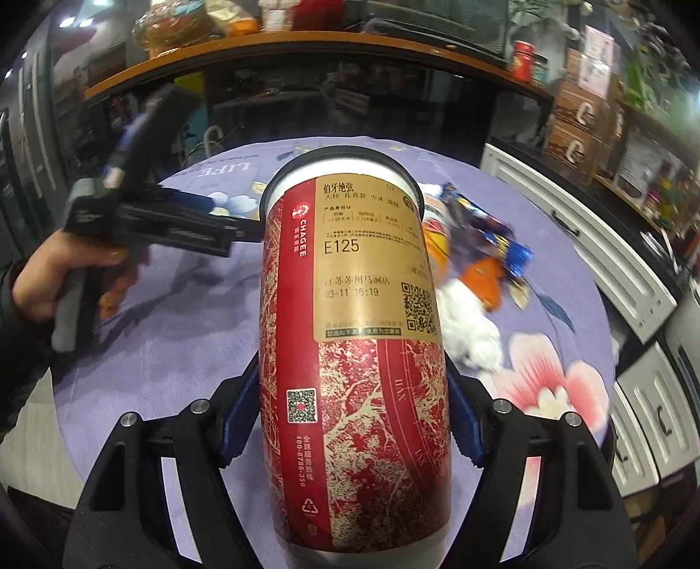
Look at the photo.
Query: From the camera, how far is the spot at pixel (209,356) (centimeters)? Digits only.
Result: 18.1
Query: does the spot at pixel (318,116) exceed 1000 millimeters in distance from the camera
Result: yes
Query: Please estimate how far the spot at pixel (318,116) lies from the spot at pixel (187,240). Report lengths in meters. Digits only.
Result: 1.805
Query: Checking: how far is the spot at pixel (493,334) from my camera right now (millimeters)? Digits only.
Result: 186
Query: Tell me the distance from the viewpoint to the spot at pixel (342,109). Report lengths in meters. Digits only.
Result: 1.719
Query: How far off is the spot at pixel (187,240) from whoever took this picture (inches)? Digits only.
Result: 5.7
